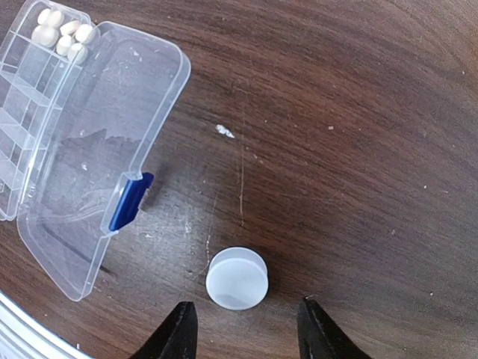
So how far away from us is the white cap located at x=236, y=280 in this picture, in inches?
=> About 4.2 inches.
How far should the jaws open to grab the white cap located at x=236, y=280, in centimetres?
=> About 2.7 centimetres.
